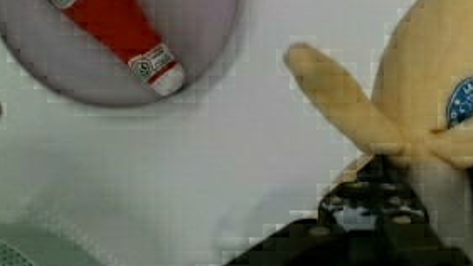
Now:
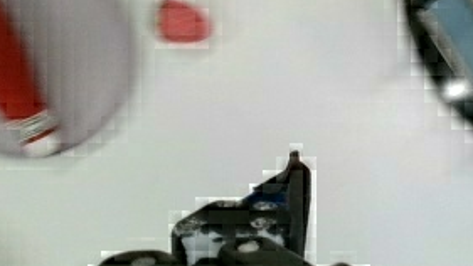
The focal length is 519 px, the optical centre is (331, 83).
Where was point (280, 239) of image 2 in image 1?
on the gripper
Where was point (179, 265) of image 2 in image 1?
on the gripper
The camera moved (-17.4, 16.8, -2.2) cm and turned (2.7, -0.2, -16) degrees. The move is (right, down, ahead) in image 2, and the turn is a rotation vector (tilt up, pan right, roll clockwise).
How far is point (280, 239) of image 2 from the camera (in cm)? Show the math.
In image 1: it moves with the camera, so can't triangulate
Depth: about 11.1 cm
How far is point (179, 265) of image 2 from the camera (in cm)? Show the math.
In image 1: it moves with the camera, so can't triangulate
Depth: about 9.8 cm
